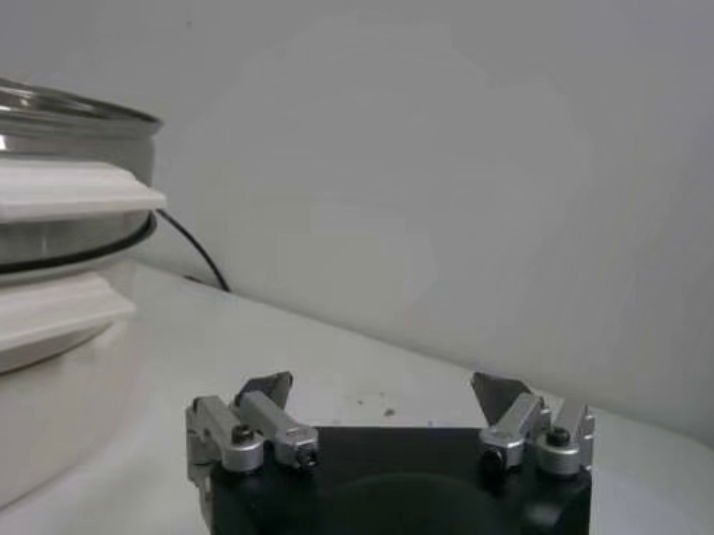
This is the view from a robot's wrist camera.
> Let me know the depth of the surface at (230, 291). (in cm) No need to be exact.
Roughly 66 cm.
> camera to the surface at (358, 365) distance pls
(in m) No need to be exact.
The camera is 0.53 m from the surface at (358, 365).
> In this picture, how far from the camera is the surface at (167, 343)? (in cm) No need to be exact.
About 49 cm from the camera.
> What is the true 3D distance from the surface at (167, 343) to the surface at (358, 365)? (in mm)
That's roughly 199 mm.
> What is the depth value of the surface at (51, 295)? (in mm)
It's 229 mm away.
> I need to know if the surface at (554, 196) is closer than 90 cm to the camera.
yep
